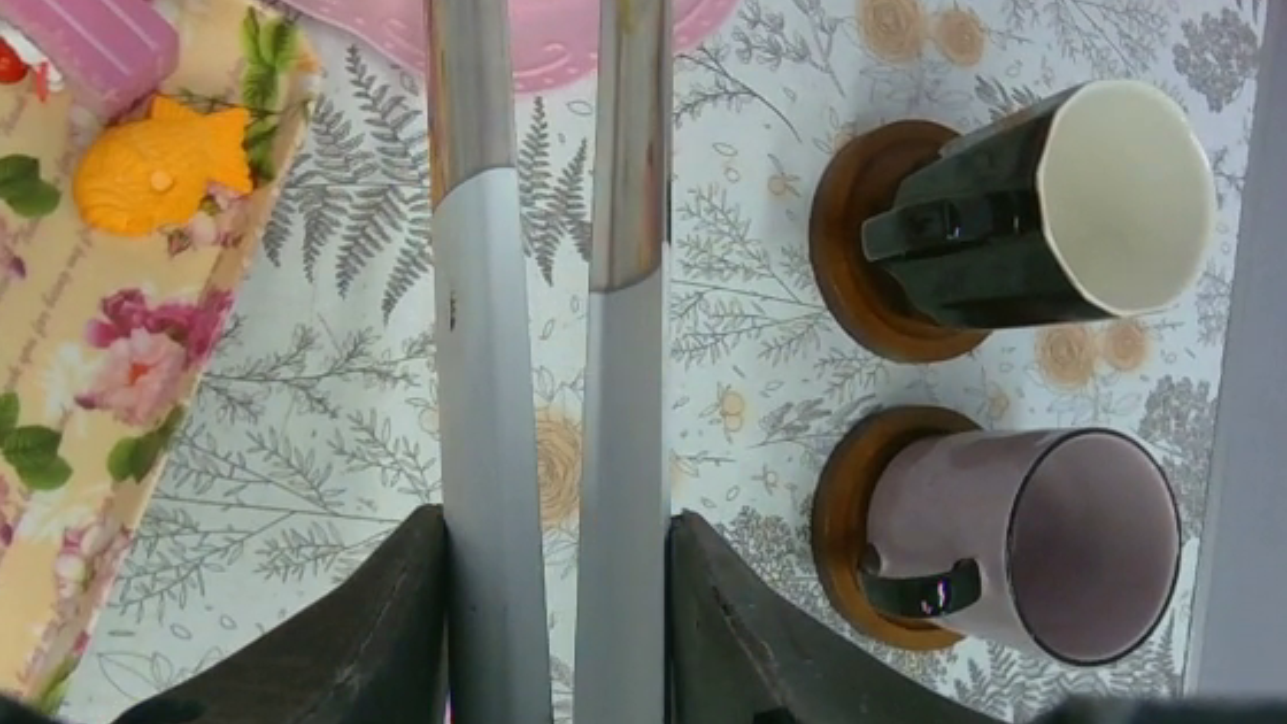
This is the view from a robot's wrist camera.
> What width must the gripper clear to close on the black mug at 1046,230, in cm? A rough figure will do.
Probably around 8 cm.
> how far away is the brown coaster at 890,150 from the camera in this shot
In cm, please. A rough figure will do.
It's roughly 44 cm from the lens.
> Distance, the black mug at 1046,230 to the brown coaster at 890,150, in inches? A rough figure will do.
Somewhere around 5 in.
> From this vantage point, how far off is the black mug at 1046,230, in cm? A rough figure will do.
Roughly 33 cm.
